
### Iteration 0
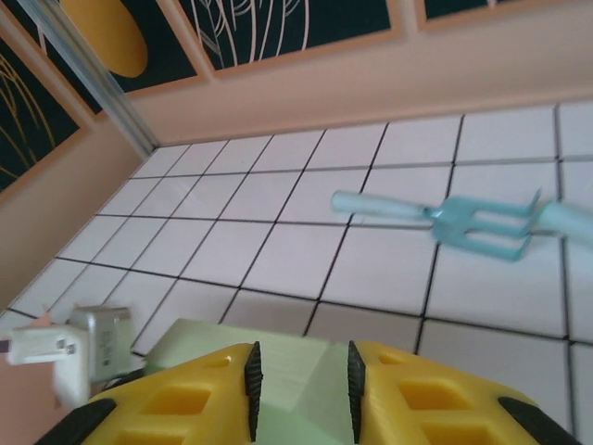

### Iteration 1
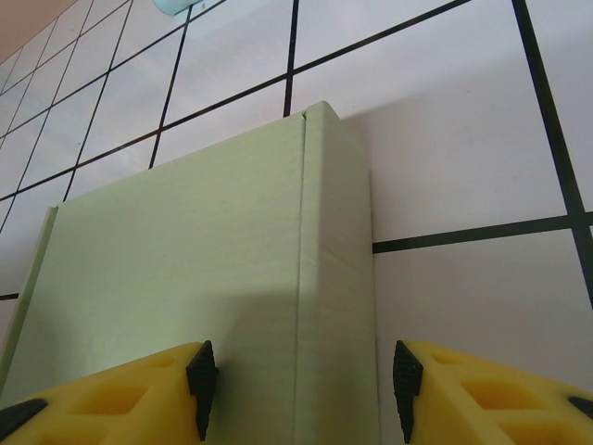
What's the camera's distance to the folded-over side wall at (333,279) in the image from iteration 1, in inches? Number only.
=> 4
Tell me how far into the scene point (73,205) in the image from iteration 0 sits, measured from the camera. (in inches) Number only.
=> 28
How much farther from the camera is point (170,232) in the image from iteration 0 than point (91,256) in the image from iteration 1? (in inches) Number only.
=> 15
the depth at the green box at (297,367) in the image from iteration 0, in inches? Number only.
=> 7
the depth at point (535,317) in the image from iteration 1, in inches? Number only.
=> 4
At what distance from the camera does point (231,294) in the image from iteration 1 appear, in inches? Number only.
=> 4
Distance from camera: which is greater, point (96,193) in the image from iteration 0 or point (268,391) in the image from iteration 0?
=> point (96,193) in the image from iteration 0
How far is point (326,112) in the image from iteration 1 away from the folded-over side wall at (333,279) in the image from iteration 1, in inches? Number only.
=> 2
